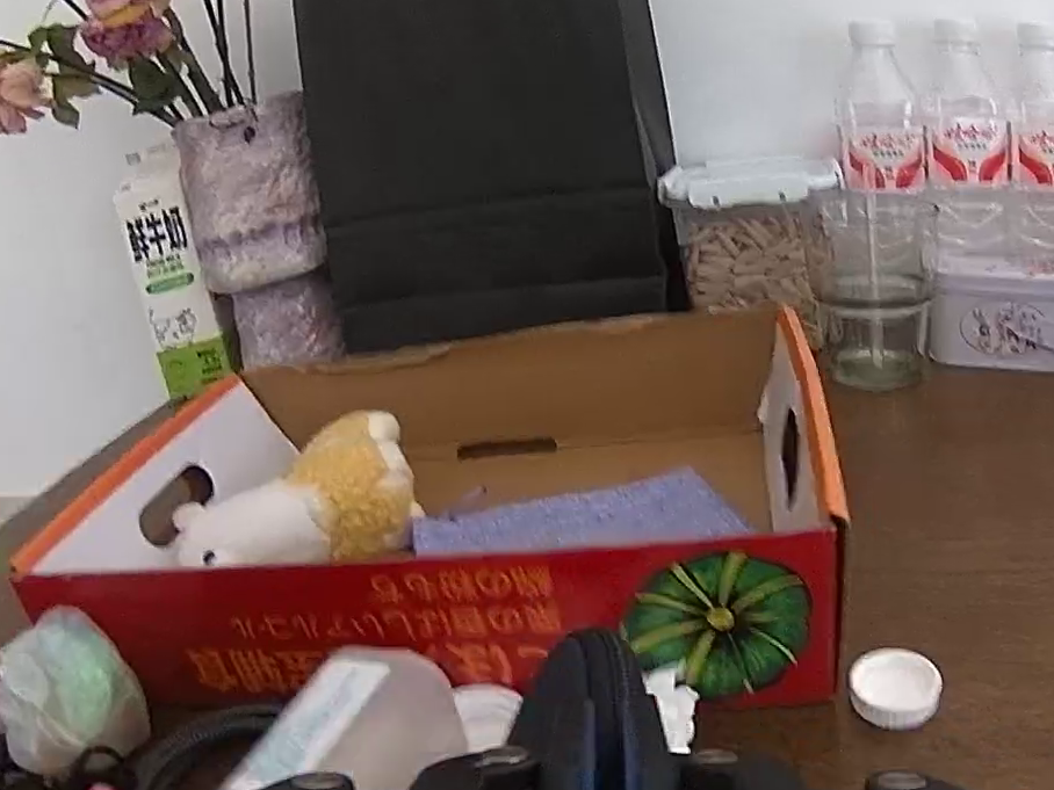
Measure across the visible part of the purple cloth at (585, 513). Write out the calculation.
Physical size ≈ 14.4 cm
Edges: (413, 527), (726, 502)
Size in pixels = √((726 − 413)² + (527 − 502)²) = 314 px
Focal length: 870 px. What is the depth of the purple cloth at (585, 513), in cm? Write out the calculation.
Distance = focal length × physical size ÷ size in pixels = 870 × 14.4 ÷ 314 = 39.9 cm
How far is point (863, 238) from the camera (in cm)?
51.2
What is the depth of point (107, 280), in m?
0.809
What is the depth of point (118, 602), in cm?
29.1
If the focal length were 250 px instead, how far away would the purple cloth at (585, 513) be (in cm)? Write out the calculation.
Distance = focal length × physical size ÷ size in pixels = 250 × 14.4 ÷ 314 = 11.5 cm
